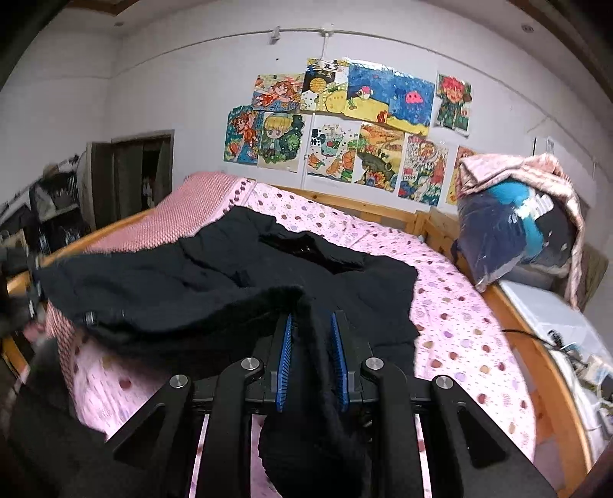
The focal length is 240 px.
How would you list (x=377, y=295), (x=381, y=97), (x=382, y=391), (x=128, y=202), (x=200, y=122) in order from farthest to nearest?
(x=128, y=202), (x=200, y=122), (x=381, y=97), (x=377, y=295), (x=382, y=391)

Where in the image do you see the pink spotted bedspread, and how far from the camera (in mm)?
(452,318), 399 mm

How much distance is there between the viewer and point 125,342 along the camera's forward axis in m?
0.12

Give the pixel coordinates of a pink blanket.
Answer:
(536,169)

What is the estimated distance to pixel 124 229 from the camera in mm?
485

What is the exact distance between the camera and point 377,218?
1269 mm

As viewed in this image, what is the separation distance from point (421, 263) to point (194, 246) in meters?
0.58

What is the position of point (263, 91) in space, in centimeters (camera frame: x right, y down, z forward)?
(-26.9, -99.3, 113.2)

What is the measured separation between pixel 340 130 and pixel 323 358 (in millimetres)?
1317

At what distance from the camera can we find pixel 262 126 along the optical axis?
122.7 cm

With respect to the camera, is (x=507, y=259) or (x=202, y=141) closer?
(x=507, y=259)

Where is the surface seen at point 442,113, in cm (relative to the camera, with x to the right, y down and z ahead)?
(75.0, -81.9, 98.9)

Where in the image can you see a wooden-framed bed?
(510, 318)

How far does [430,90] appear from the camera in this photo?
0.95 m

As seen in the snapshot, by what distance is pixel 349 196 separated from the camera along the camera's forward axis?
1.30m

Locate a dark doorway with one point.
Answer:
(142, 172)

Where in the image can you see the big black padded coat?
(238, 284)

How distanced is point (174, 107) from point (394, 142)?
59.60 inches

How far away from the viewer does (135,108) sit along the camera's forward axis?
4.233ft

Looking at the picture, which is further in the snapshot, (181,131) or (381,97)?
(181,131)

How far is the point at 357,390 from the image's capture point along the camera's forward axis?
2.56 inches

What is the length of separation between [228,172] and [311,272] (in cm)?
122.1
